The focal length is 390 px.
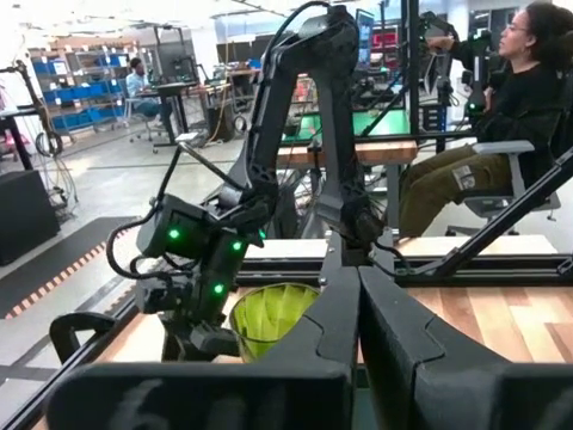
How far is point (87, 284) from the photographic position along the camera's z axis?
250.7 centimetres

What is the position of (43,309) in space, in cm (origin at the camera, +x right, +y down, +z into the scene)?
(-136.3, 53.7, 230.7)

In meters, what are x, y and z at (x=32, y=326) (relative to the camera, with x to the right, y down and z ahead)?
(-1.329, 0.589, 2.157)

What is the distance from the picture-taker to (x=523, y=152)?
159.3 centimetres

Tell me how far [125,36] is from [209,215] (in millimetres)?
5802

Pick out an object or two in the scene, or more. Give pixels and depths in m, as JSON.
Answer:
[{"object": "person", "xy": [513, 96], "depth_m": 1.533}]

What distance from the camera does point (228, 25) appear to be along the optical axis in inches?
203.51

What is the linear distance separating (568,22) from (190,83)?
473.0 cm

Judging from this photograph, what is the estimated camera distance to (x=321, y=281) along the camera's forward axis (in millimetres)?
640

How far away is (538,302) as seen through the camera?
0.539m

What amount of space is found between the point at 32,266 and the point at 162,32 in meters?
3.672

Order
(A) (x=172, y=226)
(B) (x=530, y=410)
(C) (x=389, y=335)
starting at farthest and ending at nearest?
(A) (x=172, y=226), (C) (x=389, y=335), (B) (x=530, y=410)

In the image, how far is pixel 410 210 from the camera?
195.0 centimetres

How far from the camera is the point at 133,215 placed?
11.550 ft

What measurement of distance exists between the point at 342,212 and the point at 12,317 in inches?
94.04

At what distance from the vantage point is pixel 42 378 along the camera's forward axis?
178.0cm

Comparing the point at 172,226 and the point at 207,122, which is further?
the point at 207,122

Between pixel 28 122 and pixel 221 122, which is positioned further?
pixel 221 122
